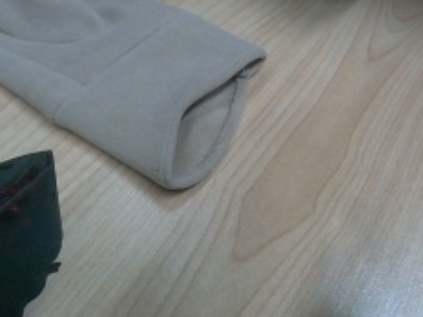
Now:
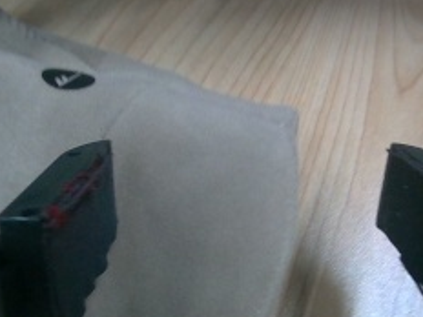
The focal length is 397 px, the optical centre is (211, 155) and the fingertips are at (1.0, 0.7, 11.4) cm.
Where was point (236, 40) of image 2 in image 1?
[260, 1]
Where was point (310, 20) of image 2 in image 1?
out of view
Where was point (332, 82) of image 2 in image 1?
[317, 45]
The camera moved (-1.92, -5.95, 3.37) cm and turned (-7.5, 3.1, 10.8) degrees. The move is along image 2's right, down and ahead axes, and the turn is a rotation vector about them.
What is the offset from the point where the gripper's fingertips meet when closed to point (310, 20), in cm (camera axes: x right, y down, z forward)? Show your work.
Match in image 1: out of view, so can't triangulate
Estimated depth ≈ 17.6 cm
Right of the camera = (x − centre x) × depth / focal length = (310 − 211) × 17.6 / 397 = 4.4 cm
Down from the camera = (y − centre y) × depth / focal length = (20 − 155) × 17.6 / 397 = -6.0 cm
Offset = (right, down, depth) − fingertips = (4.4, -6.0, 17.6) − (1.0, 0.7, 11.4) = (3.4, -6.7, 6.2) cm
Is that point where the fingertips would close? no
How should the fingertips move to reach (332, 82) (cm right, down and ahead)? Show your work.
Match in image 1: (317, 45)
Lens distortion: small
With the camera's turn undone = (317, 45) rotated by (7.5, -3.1, -10.8) degrees = (271, -28)
Parallax in y = -28 − 82 = -110 px
Pixels from centre = -28 − 155 = -183 px
Depth = (focal length × move down − pixels from centre × move ahead) / parallax = (397 × (-5.95) − (-183) × 3.37) / (-110) = (-2362.15 − (-616.71)) / (-110) = -1745.44 / (-110) = 15.9 cm
Right of the camera = (x − centre x) × depth / focal length = (332 − 211) × 15.9 / 397 = 4.8 cm
Down from the camera = (y − centre y) × depth / focal length = (82 − 155) × 15.9 / 397 = -2.9 cm
Offset = (right, down, depth) − fingertips = (4.8, -2.9, 15.9) − (1.0, 0.7, 11.4) = (3.8, -3.6, 4.5) cm
Is that point where the fingertips would close? no
